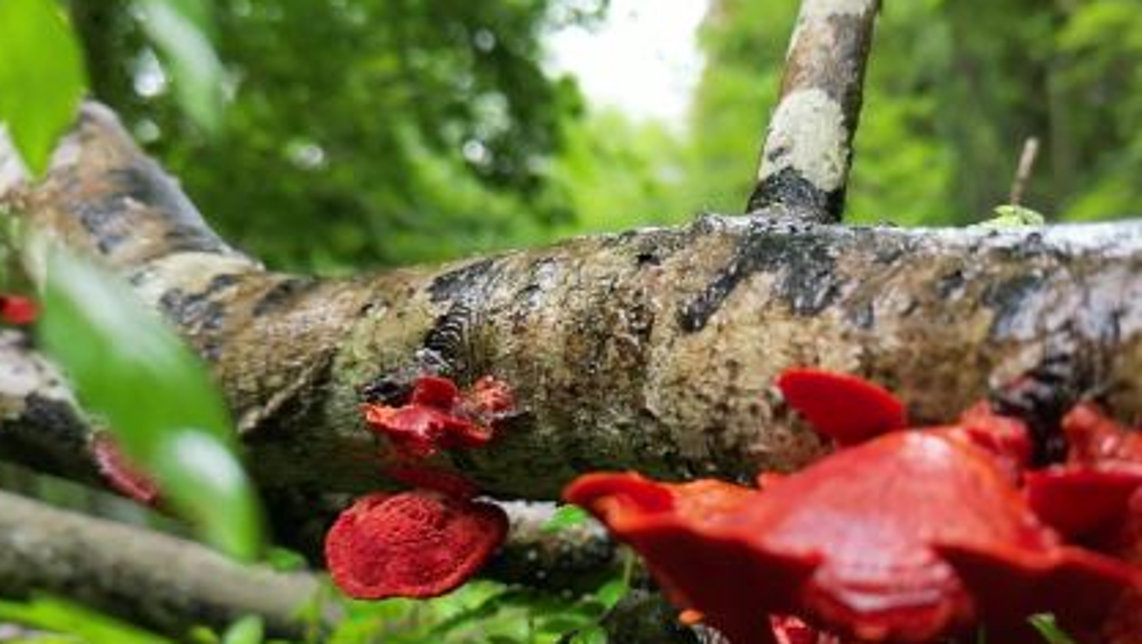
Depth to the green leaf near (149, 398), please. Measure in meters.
Its depth is about 0.156 m.
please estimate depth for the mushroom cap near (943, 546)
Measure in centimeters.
Estimated at 20.7 cm.
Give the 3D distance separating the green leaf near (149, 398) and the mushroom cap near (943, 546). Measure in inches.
Best guess: 3.8 in.
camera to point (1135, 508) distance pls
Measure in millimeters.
It's roughly 234 mm from the lens.
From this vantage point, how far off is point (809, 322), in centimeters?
Estimated at 28.2 cm.
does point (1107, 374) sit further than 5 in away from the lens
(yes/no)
Yes.
